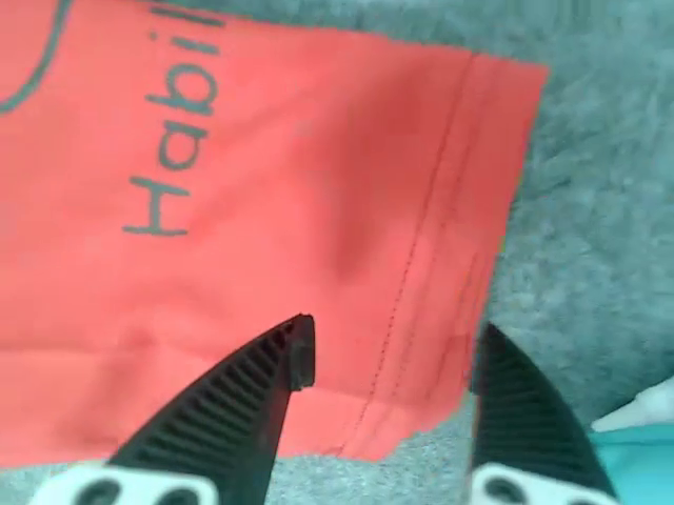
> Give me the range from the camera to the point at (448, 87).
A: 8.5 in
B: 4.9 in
B
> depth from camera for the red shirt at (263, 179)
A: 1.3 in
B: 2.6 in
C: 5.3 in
C
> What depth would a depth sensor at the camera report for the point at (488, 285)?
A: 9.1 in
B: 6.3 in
B
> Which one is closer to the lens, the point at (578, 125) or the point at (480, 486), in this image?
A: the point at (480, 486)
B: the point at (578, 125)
A
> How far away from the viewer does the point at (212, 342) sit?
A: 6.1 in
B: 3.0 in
A
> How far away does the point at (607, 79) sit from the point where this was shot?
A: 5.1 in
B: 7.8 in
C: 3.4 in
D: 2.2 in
A
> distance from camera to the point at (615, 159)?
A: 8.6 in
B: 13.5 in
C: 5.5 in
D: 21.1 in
C
